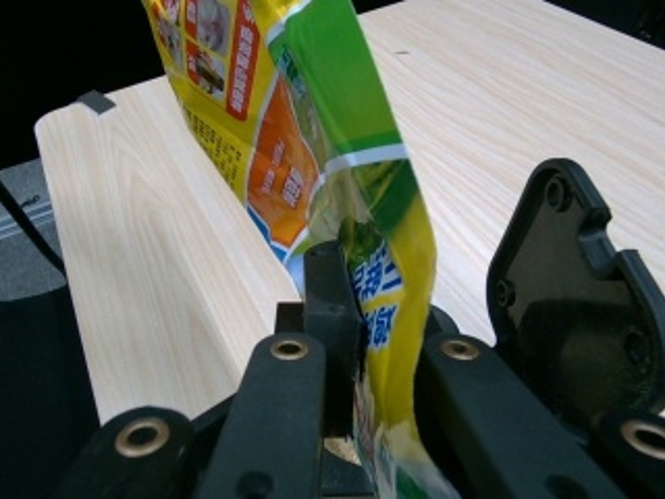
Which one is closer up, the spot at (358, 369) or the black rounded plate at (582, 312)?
spot at (358, 369)
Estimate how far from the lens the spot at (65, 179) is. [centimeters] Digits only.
37.9
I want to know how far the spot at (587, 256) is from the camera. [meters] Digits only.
0.116
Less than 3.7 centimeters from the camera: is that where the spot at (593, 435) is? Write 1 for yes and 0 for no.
0
